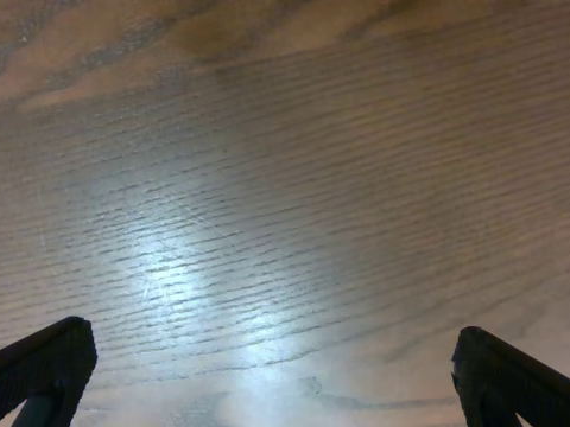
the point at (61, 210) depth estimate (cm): 18
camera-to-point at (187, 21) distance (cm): 16
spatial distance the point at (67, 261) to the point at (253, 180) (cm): 10
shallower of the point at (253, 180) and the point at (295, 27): point at (295, 27)
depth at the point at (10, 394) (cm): 7
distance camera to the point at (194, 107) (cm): 17
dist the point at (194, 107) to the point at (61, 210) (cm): 8
